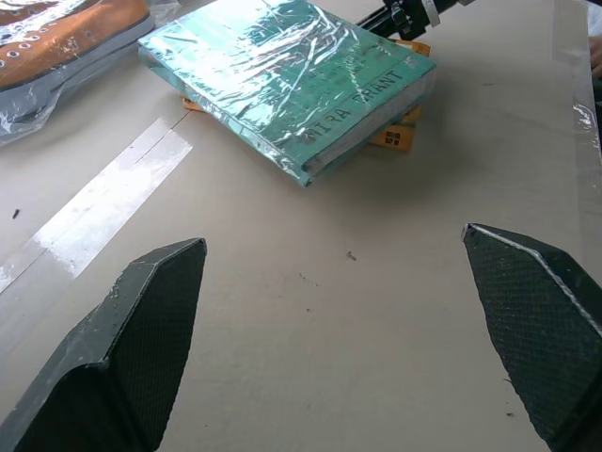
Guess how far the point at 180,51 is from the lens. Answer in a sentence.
From where the picture was taken, the point at 180,51 is about 32 cm away.
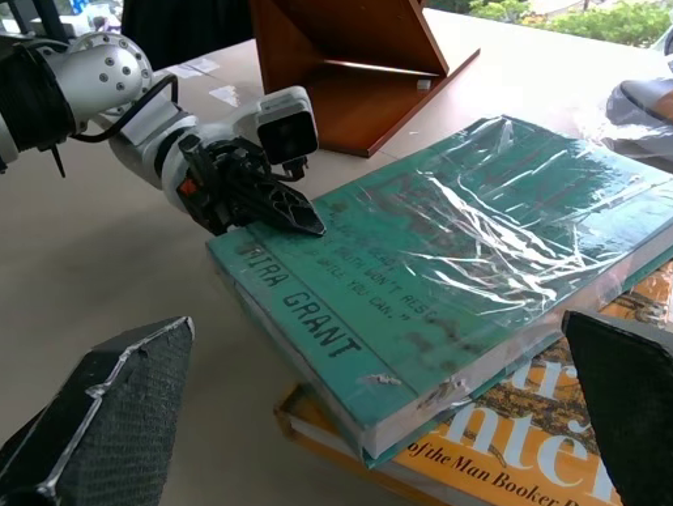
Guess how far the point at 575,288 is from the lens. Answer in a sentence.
From where the picture was taken, the point at 575,288 is about 24 cm away.
